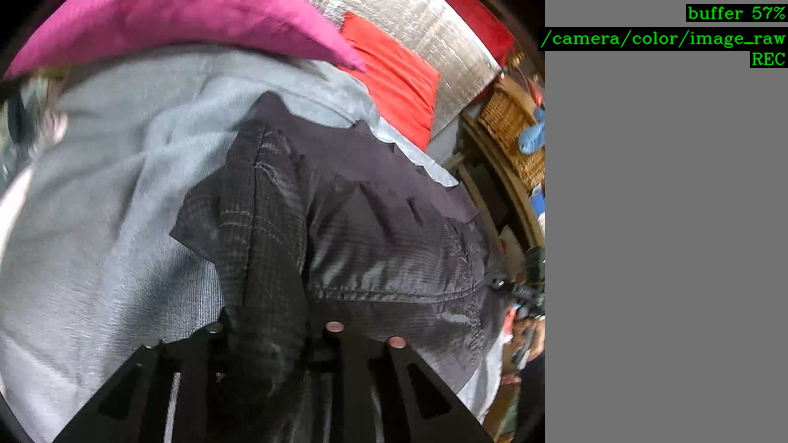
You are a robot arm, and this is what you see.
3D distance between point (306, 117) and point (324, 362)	24.6 cm
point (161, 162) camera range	15.6 cm
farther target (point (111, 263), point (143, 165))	point (143, 165)
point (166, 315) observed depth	10.3 cm
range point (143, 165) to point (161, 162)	1.8 cm
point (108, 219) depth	12.3 cm
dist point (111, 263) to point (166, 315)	5.3 cm
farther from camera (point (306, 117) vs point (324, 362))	point (306, 117)
